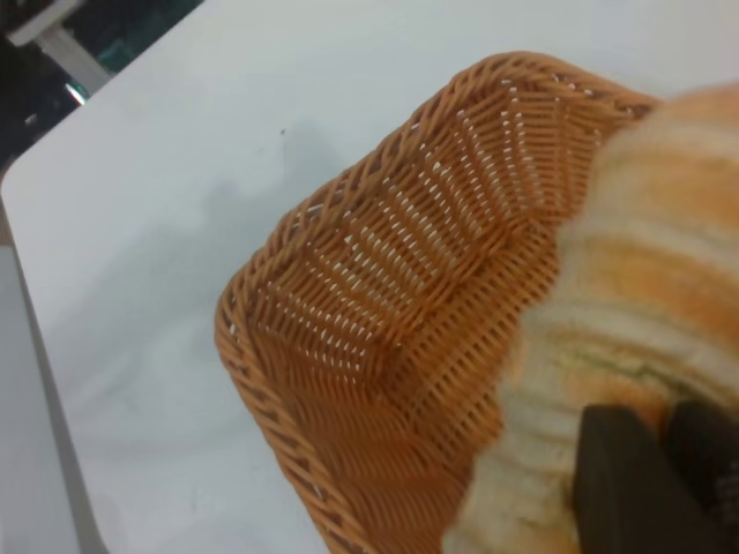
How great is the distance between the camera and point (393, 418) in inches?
14.12

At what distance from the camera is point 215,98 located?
0.609m

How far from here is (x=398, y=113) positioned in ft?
1.626

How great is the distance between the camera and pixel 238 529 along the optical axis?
1.277 feet

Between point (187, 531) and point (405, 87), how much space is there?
32.8 centimetres

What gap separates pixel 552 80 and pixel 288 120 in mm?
269

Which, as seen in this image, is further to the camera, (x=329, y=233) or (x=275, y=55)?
(x=275, y=55)

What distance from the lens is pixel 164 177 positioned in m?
0.585

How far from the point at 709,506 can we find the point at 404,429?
0.248 meters

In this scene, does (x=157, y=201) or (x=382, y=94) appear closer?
(x=382, y=94)

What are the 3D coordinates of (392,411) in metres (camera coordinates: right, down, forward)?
(0.014, 0.067, 0.363)

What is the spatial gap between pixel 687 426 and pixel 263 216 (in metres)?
0.415

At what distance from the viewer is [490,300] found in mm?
371

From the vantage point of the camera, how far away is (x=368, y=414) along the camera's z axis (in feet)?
1.163

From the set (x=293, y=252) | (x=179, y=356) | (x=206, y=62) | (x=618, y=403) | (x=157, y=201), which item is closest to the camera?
(x=618, y=403)

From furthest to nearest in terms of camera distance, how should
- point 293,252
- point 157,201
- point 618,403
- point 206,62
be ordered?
point 206,62
point 157,201
point 293,252
point 618,403

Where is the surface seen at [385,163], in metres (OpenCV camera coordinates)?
(0.010, -0.059, 0.345)

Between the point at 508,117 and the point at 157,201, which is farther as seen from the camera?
the point at 157,201

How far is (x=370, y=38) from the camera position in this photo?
1.812 ft

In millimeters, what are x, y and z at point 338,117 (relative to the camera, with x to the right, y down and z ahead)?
(-19, -123, 522)

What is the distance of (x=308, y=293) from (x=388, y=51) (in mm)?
257

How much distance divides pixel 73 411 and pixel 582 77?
0.395 m

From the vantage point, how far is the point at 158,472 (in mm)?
434
